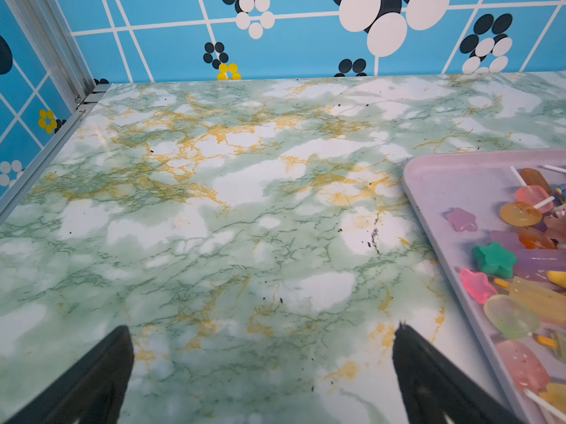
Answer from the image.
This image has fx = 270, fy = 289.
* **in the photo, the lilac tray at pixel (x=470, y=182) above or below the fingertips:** Above.
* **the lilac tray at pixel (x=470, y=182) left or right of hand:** Right.
